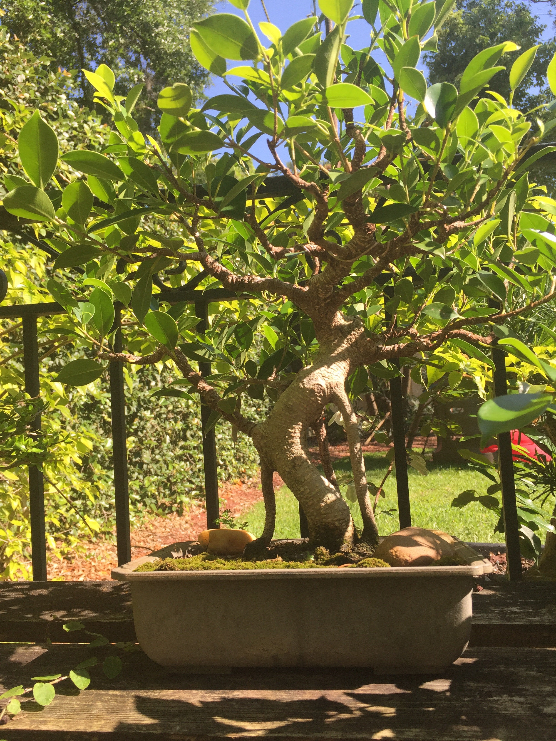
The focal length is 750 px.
Need the closer of pixel (x=189, y=585) and the railing vertical bar at (x=34, y=471) to the camera.
Answer:
pixel (x=189, y=585)
What's the depth to the rectangular bonsai pot at (x=305, y=618)? In cm, please. No need to be exact.
Answer:
approx. 63 cm
Of the exposed root at (x=358, y=468) and pixel (x=517, y=407), which sits deeper in the scene?
Answer:
the exposed root at (x=358, y=468)
